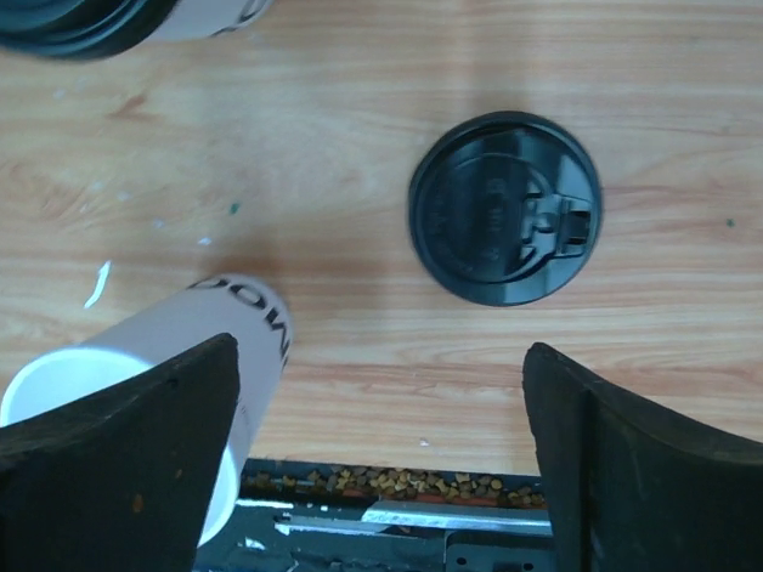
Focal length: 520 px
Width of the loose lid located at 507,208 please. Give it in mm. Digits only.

85

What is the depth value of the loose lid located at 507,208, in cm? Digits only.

23

